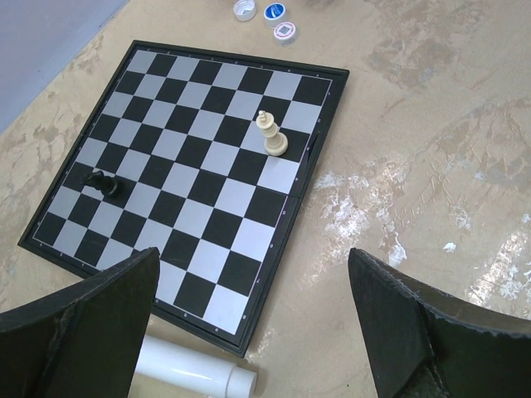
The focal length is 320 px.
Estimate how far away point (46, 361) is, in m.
0.07
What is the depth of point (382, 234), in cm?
31.2
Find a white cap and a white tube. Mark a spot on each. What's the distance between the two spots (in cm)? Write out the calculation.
White cap: at (286, 33), depth ≈ 41.0 cm
White tube: at (164, 361), depth ≈ 29.3 cm
Offset in the image plane ≈ 37.9 cm
Depth offset = 41.0 − 29.3 = 11.7 cm
Total distance = √(offset in the image plane² + depth offset²) = √(37.9² + 11.7²) = 39.7 cm
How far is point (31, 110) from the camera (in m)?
0.50
